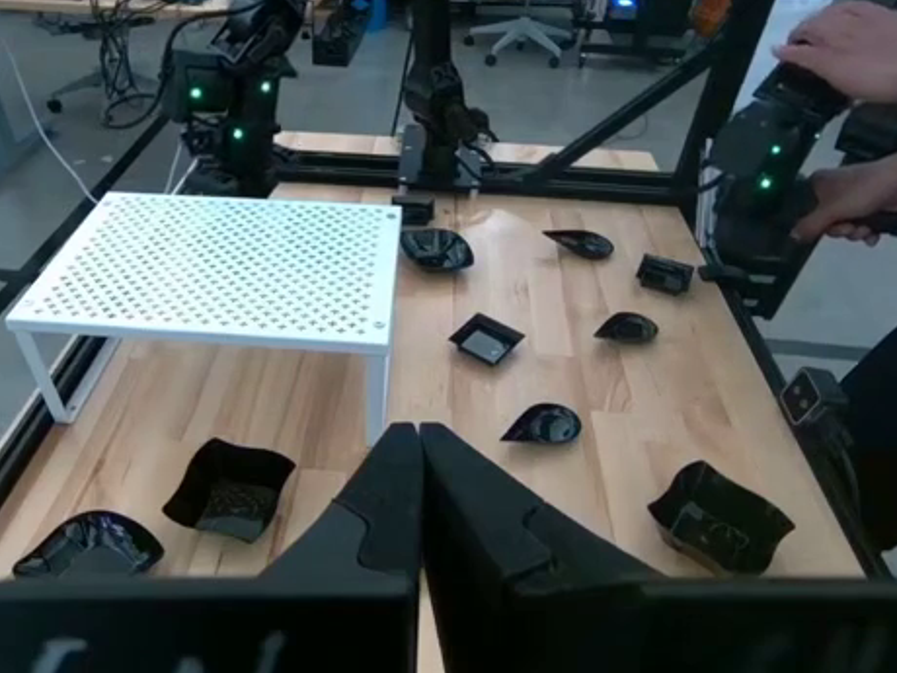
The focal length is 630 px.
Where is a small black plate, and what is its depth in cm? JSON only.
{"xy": [486, 340], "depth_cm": 70.0}
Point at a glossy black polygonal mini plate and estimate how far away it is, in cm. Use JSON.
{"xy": [227, 498], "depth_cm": 53.0}
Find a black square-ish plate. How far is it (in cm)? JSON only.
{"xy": [720, 523], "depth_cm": 50.5}
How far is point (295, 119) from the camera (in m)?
3.011
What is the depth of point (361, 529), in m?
0.068
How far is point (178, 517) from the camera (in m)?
0.521
